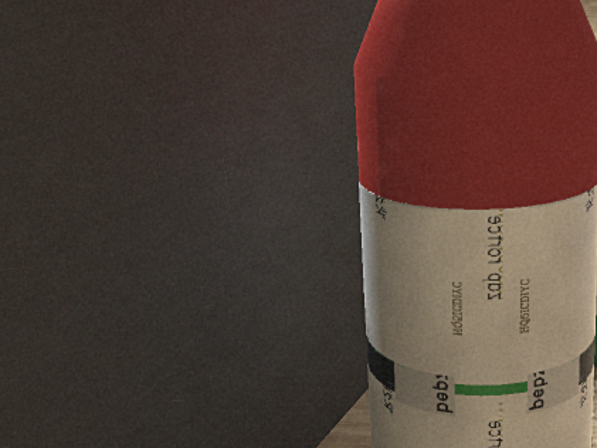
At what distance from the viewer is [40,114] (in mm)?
259

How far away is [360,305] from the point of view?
0.463 meters

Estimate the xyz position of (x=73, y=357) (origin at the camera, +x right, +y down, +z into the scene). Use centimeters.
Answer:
(-6.4, 3.8, 27.9)

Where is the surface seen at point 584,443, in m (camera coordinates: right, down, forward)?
(0.093, 0.072, 0.300)

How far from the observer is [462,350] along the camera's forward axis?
0.275 m

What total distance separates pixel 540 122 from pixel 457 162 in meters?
0.025

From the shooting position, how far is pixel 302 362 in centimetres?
41.1

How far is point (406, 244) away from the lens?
274 millimetres

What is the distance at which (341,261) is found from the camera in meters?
0.437

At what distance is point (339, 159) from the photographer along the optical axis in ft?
1.399

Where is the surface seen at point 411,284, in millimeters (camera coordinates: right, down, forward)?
(33, 18, 277)

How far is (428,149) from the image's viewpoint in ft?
0.853

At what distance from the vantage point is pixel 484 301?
10.57 inches
